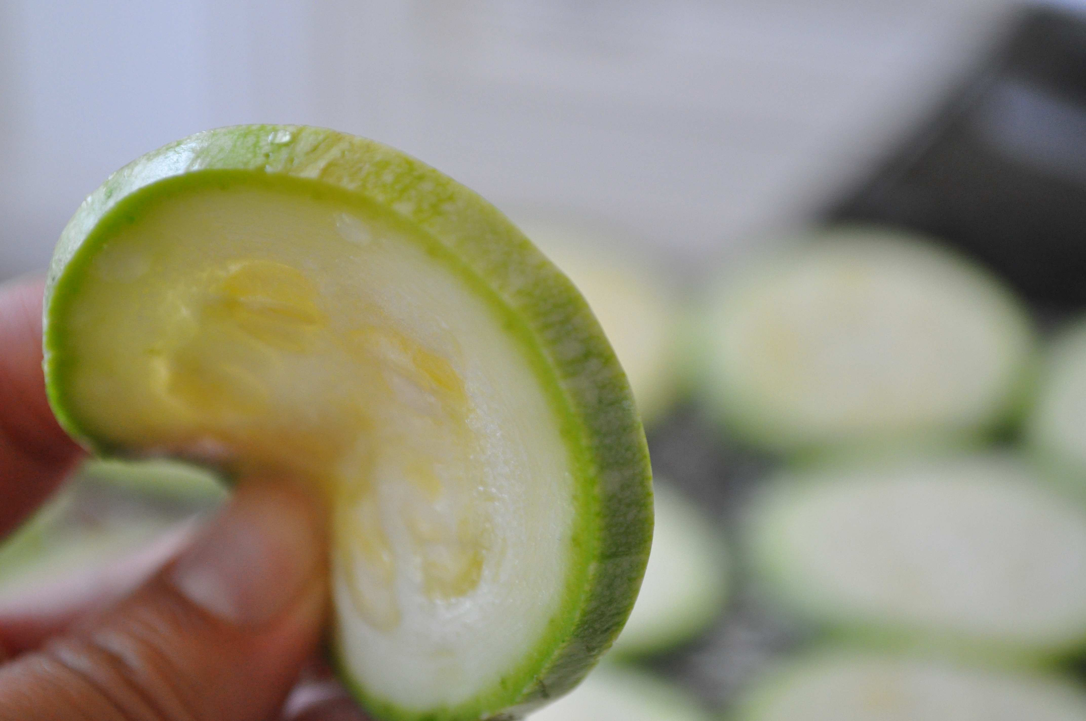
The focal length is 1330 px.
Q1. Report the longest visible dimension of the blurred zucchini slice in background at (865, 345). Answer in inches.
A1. Around 2.4 inches, longest side.

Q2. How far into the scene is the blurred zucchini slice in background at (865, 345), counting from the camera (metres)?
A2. Close to 0.253 metres.

